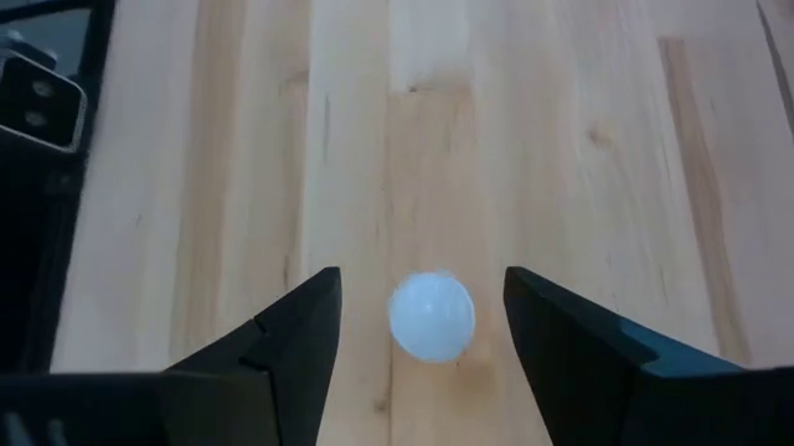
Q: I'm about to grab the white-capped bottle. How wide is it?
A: 26 mm
